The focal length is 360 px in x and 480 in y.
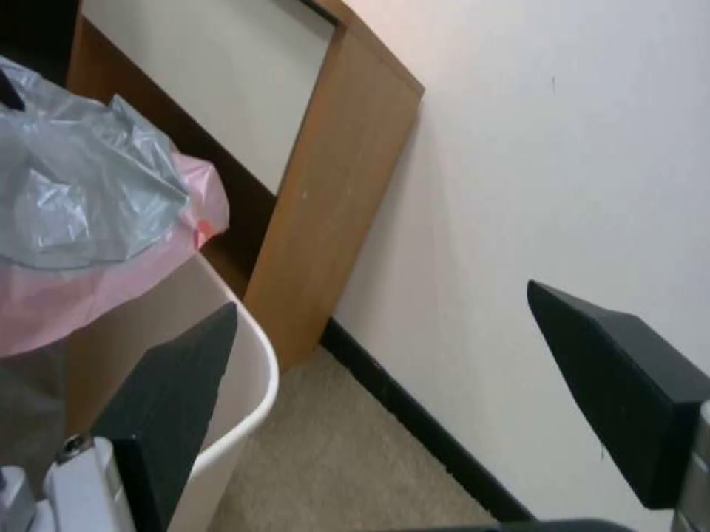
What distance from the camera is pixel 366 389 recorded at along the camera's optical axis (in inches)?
30.67

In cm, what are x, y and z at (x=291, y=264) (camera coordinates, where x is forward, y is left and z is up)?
(48.9, 8.6, 0.3)

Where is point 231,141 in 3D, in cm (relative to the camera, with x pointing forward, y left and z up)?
(42.3, 14.6, 11.2)

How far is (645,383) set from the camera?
0.252 feet

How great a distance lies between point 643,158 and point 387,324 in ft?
1.540

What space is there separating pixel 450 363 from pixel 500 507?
0.760 ft

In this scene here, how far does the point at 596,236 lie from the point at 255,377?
0.568 meters

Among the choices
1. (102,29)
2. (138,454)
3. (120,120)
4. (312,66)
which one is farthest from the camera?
(102,29)

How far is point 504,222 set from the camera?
2.038 ft

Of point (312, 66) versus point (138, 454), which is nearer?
point (138, 454)

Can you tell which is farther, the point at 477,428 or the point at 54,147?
the point at 477,428

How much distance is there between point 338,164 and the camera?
0.467 meters

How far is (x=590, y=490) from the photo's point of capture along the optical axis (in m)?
0.626

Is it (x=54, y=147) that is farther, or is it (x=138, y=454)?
(x=54, y=147)

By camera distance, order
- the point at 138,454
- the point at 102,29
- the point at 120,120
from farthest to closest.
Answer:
the point at 102,29, the point at 120,120, the point at 138,454

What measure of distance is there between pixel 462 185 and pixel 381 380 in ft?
1.127

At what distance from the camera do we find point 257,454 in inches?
21.84

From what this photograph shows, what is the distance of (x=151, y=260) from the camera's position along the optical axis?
0.216 metres

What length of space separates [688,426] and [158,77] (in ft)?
1.774

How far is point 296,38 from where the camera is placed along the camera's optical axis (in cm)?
37.0

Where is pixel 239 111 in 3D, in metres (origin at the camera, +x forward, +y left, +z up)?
(0.413, 0.134, 0.135)

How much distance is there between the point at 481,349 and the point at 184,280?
1.796 feet

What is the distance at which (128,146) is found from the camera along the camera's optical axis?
0.250m
